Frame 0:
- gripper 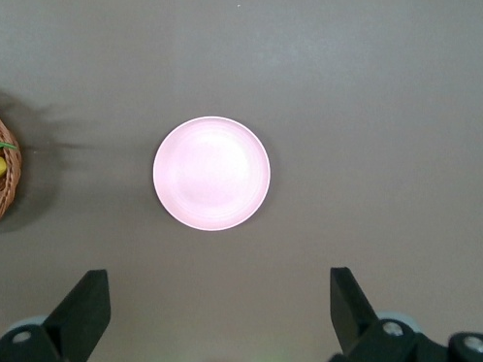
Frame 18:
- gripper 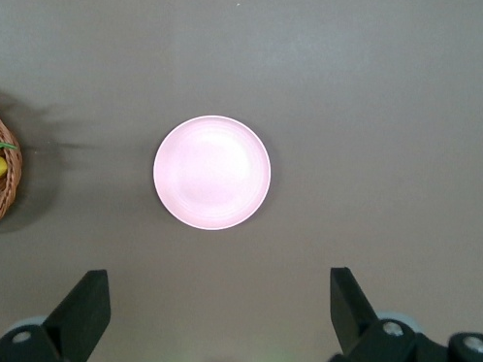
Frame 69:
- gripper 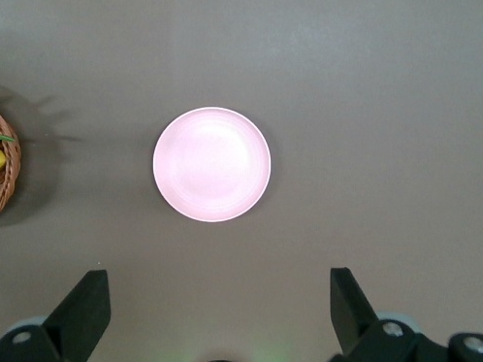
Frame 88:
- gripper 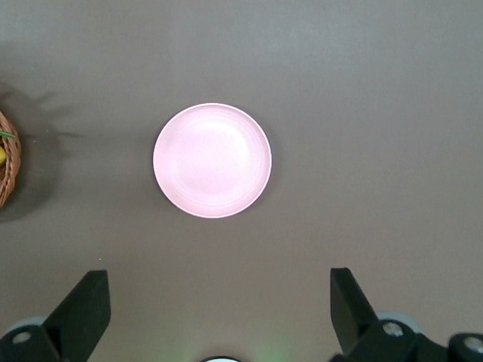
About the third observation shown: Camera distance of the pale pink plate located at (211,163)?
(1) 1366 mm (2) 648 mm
(2) 648 mm
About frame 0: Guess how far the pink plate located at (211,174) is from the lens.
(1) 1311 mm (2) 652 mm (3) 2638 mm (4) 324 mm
(2) 652 mm
